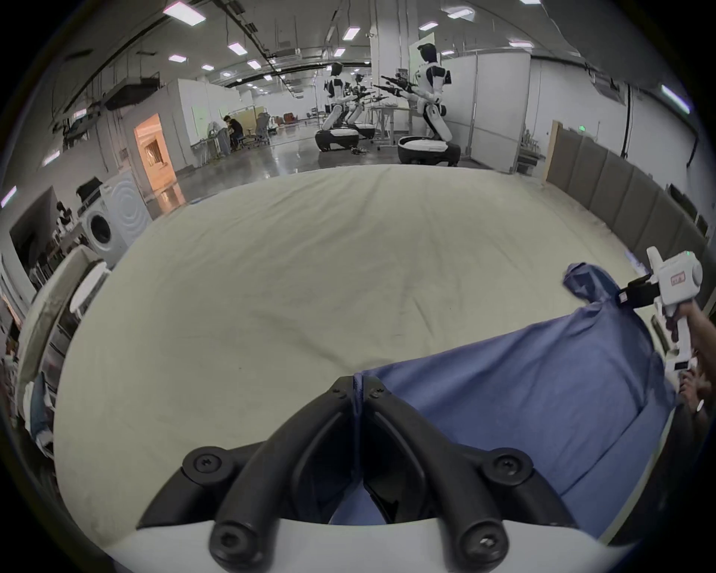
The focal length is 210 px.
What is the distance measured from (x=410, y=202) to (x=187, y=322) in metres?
0.494

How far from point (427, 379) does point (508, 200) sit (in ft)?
2.022

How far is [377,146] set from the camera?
10.410ft

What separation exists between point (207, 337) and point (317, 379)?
16.0cm

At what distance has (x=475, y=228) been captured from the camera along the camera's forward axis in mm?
376

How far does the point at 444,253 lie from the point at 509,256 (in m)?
0.132

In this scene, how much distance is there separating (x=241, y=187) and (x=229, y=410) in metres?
0.752

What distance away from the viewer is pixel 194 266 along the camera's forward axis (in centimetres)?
33.2

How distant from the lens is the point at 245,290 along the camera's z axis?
27.8cm

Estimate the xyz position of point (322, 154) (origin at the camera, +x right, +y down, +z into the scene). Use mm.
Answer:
(-586, -2191, 3022)

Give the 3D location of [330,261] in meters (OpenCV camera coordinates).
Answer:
(-0.042, -0.039, 0.314)

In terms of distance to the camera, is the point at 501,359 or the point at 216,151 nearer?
the point at 501,359

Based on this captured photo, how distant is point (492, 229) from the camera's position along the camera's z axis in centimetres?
37.7

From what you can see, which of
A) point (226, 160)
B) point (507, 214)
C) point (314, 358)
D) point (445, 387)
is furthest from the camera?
point (226, 160)

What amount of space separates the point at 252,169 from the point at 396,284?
376.8 centimetres

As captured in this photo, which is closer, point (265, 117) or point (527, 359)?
point (527, 359)

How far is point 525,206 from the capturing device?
48.6 centimetres

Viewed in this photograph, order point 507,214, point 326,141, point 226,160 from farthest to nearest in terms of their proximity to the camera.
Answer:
point 226,160 > point 326,141 > point 507,214

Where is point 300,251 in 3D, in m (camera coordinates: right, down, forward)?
(-0.095, -0.060, 0.336)

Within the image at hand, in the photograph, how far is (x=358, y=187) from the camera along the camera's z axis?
1.738ft

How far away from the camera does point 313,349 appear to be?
213 mm

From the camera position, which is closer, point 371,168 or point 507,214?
point 507,214

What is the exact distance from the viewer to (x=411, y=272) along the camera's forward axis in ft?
0.953
